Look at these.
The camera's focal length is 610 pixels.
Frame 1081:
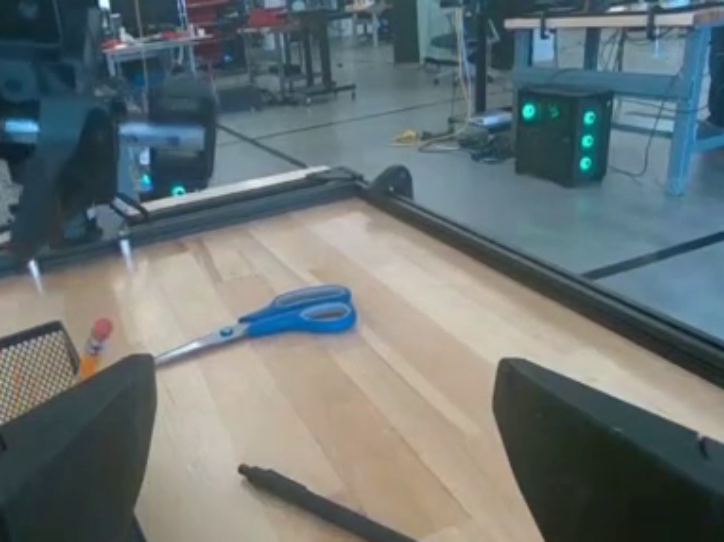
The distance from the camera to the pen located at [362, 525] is 1.0 ft.
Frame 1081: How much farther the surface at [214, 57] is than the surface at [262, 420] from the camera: 12.3 ft.
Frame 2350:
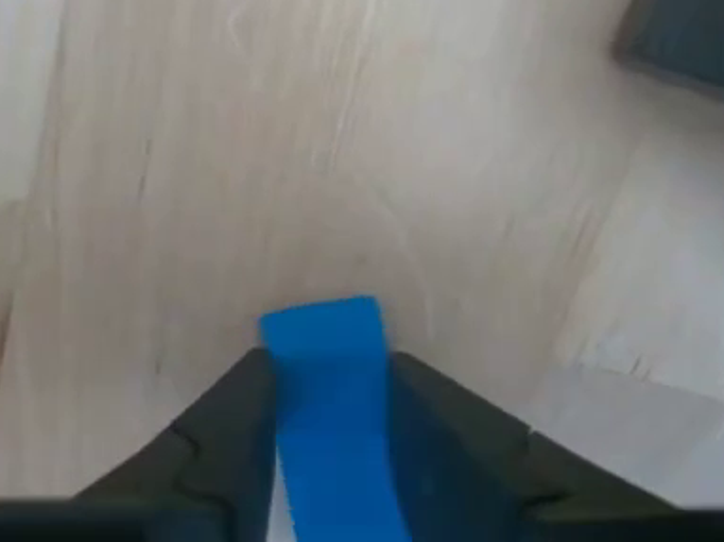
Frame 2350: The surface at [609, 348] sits 0.4 ft from the camera.
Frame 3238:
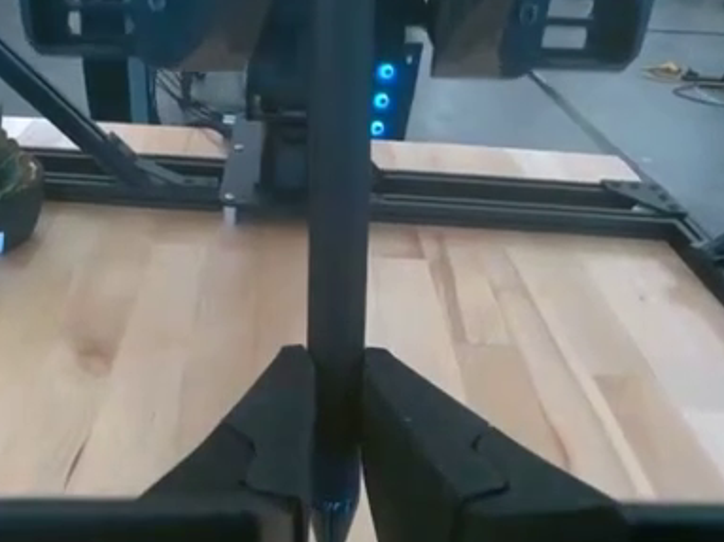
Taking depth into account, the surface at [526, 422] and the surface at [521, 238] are 0.8 ft apart.
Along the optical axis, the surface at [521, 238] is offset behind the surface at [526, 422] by 0.6 ft.
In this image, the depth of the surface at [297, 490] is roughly 0.2 ft.
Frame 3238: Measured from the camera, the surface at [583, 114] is 11.4 ft away.
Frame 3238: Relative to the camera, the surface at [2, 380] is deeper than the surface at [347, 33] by 0.9 ft.
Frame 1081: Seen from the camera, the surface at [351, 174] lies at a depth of 2.9 ft.
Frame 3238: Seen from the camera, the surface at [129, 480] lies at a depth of 1.1 ft.
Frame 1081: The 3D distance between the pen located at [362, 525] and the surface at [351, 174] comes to 2.0 ft.
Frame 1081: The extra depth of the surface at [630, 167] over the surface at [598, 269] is 3.9 ft.
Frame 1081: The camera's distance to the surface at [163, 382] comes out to 1.5 ft.
